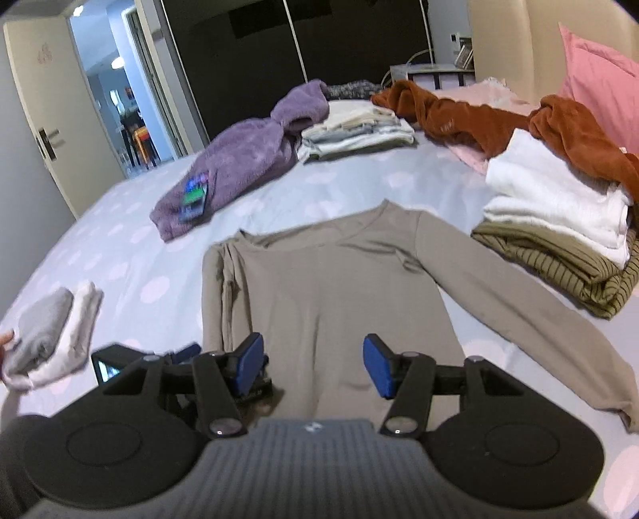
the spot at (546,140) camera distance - 40.3 cm
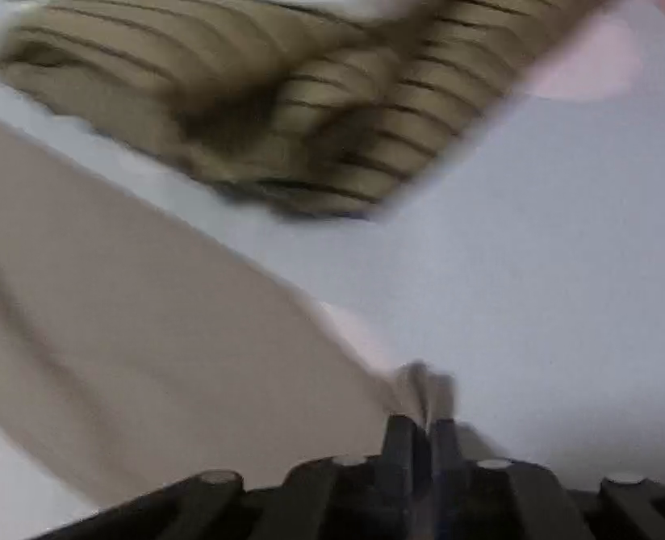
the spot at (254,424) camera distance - 17.0 cm
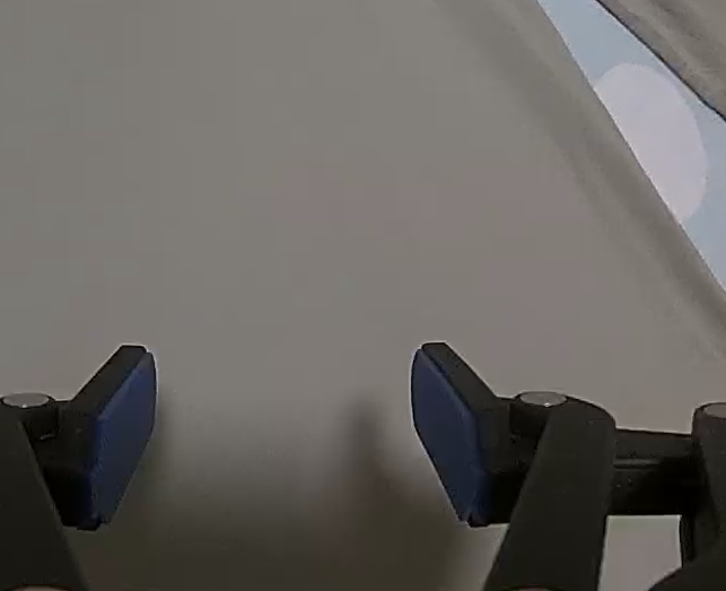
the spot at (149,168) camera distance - 23.2 cm
